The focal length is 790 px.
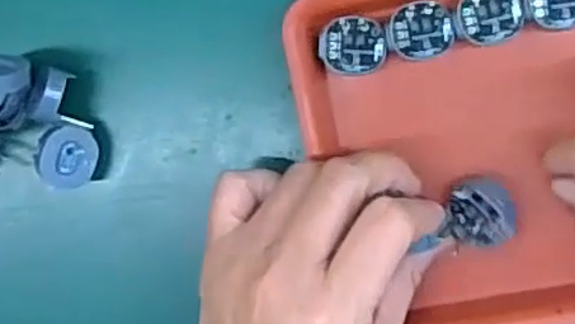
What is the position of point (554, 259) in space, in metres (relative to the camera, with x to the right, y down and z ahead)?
(0.114, 0.042, 0.346)

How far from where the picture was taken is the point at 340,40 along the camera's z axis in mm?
342

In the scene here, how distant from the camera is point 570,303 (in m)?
0.335

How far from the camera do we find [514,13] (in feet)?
1.091

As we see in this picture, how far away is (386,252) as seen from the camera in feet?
0.943

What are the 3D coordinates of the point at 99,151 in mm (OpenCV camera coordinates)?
(-87, -5, 370)

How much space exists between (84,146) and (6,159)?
0.048 m

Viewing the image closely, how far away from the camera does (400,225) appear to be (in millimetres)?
288

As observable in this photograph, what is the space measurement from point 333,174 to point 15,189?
17.1cm

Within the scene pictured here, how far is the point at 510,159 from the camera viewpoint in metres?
0.359

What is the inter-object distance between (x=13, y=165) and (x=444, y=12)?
0.216 meters

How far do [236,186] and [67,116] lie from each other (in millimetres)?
91

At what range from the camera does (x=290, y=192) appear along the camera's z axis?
0.316 meters

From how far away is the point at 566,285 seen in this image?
1.118ft

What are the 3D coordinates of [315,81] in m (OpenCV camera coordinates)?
(0.012, -0.035, 0.347)

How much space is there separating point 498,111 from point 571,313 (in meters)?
0.092

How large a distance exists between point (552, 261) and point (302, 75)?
134 millimetres

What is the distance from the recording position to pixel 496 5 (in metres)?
0.333
